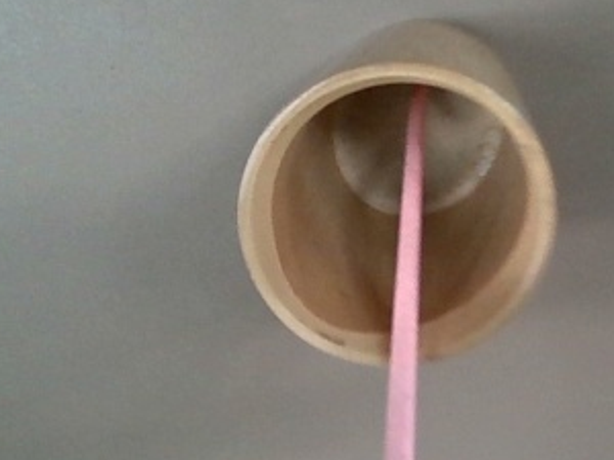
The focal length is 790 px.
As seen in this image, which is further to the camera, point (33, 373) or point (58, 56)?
point (33, 373)

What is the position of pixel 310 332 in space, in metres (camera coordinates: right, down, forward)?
(0.001, 0.028, 0.215)

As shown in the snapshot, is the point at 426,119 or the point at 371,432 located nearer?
the point at 426,119

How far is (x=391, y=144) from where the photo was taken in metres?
0.31

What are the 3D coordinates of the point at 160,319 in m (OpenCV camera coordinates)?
(-0.065, 0.041, 0.370)

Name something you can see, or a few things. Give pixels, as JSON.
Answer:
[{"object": "brown cup", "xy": [398, 193]}]

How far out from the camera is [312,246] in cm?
24.9

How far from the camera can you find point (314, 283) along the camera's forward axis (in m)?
0.23

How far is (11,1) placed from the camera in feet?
1.10

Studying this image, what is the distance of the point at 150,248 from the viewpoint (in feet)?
1.18

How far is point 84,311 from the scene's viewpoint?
0.38 meters

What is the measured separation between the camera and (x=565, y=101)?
0.31m

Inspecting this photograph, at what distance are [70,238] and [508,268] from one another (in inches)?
8.57

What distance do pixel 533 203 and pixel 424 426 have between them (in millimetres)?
189

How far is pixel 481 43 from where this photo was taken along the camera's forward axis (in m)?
0.30

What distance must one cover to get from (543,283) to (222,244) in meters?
0.14

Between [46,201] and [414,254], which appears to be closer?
[414,254]

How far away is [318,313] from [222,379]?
6.58 inches
